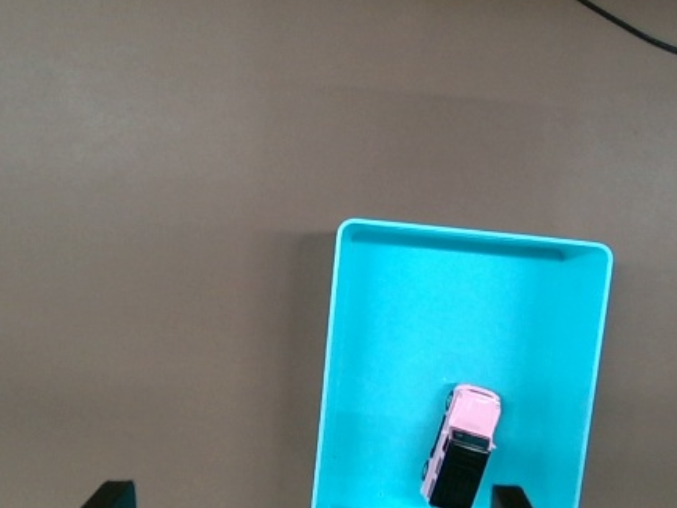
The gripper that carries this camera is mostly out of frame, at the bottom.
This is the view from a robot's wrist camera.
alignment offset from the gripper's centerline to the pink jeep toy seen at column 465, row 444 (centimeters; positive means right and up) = (11.8, -14.9)
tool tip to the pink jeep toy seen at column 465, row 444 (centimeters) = 44.9
